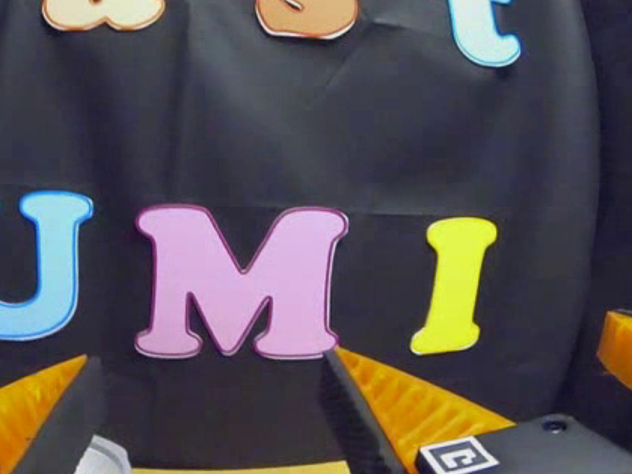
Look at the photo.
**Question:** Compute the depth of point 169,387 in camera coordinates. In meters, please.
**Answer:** about 0.589 m

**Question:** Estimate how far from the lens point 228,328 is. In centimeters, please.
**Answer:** about 58.4 cm

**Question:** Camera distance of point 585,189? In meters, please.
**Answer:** about 0.698 m

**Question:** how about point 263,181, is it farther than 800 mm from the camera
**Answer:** no

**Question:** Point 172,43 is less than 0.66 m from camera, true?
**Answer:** yes

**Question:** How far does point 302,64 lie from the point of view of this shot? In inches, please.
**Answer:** about 22.2 in

